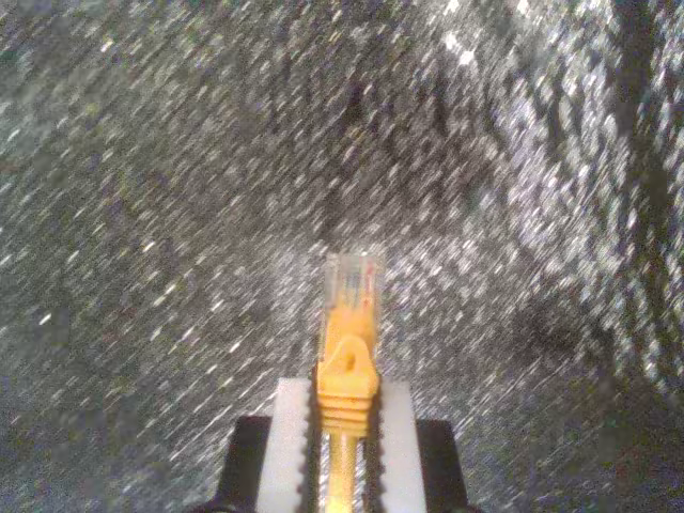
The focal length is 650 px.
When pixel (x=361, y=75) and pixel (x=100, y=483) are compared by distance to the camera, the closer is pixel (x=361, y=75).
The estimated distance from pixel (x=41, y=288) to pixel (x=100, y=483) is 9.2 cm.
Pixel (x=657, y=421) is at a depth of 29.2 cm.
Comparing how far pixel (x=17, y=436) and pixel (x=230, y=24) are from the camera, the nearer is pixel (x=230, y=24).
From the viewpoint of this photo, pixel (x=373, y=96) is 24.4 cm away.
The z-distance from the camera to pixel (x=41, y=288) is 26.2 cm.
